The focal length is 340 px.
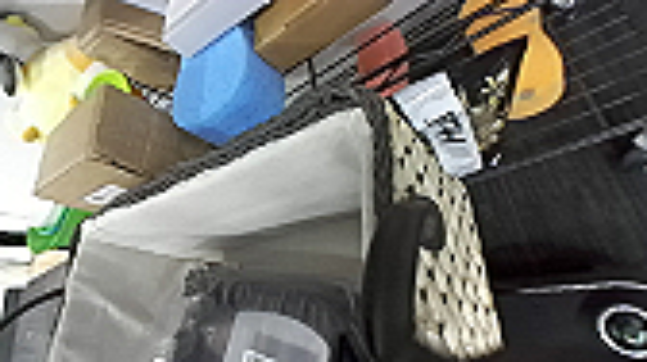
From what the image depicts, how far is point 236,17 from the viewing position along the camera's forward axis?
0.342 metres

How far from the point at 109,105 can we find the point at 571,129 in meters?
0.733

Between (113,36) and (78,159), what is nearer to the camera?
(78,159)

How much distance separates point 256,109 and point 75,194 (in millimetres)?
248

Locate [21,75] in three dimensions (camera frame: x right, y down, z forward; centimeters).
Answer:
(-52.5, -19.5, 59.9)

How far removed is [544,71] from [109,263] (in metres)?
0.637

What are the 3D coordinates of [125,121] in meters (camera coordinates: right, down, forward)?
(-0.197, -0.065, 0.350)

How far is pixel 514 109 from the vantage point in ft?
1.764

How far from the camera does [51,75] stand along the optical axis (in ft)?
1.917

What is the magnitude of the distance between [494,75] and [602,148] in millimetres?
351

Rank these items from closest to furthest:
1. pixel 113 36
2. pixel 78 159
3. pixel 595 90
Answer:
1. pixel 78 159
2. pixel 113 36
3. pixel 595 90

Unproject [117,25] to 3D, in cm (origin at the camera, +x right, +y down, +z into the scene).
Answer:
(-24.5, -19.7, 41.6)

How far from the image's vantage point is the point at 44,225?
53.3 centimetres

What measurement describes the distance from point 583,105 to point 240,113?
0.632 meters

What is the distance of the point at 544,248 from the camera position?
609 mm

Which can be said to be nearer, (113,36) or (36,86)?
(113,36)

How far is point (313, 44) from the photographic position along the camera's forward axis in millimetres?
345

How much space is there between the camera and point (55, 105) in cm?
60.0

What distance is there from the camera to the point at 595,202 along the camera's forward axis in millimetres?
572

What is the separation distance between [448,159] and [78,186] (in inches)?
19.49

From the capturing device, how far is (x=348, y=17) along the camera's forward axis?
317 mm

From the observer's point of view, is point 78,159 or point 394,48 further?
point 394,48

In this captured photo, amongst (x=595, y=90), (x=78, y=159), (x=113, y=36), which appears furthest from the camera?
(x=595, y=90)
